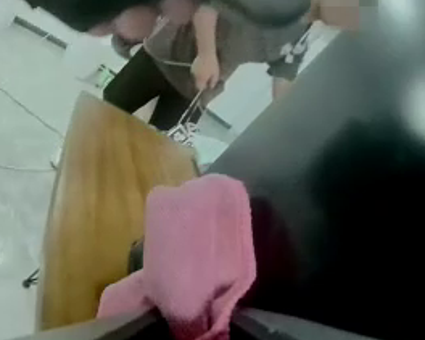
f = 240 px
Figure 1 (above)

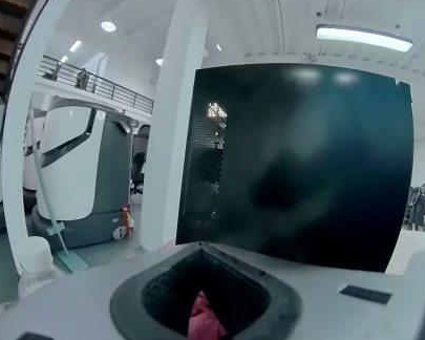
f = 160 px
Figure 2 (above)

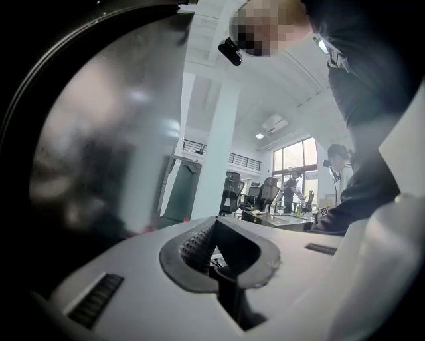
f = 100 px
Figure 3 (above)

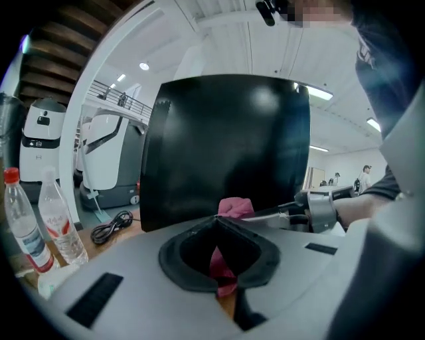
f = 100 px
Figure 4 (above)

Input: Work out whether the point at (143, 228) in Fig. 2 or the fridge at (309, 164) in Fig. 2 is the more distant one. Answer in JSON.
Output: {"result": "point at (143, 228) in Fig. 2"}
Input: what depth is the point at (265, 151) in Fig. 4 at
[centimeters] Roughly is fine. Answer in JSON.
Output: {"result_cm": 18}
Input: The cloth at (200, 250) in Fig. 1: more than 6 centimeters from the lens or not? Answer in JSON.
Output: {"result": true}
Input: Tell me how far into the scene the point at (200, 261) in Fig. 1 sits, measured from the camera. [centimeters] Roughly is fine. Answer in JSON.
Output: {"result_cm": 9}
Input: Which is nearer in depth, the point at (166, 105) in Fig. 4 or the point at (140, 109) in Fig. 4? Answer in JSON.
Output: {"result": "point at (166, 105) in Fig. 4"}
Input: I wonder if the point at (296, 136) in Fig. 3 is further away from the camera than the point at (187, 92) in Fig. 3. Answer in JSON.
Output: {"result": true}
